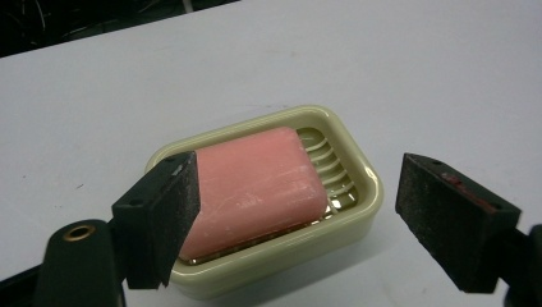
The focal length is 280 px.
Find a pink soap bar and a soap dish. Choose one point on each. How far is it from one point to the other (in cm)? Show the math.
Pink soap bar: at (262, 192), depth ≈ 13.4 cm
Soap dish: at (210, 278), depth ≈ 12.8 cm
Gap in the image plane ≈ 4.6 cm
Depth gap = 13.4 − 12.8 = 0.6 cm
Total distance = √(gap in the image plane² + depth gap²) = √(4.6² + 0.6²) = 4.6 cm
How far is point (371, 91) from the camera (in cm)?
23.5
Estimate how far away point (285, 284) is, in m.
0.151
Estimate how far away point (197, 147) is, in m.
0.171
